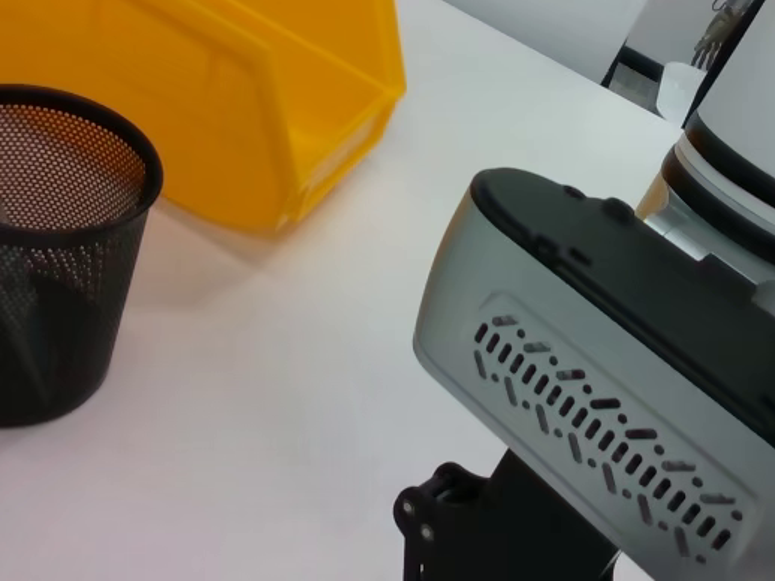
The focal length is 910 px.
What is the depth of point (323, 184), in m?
0.481
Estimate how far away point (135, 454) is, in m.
0.360
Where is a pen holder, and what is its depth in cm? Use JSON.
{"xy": [60, 250], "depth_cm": 29.8}
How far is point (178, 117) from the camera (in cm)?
43.9
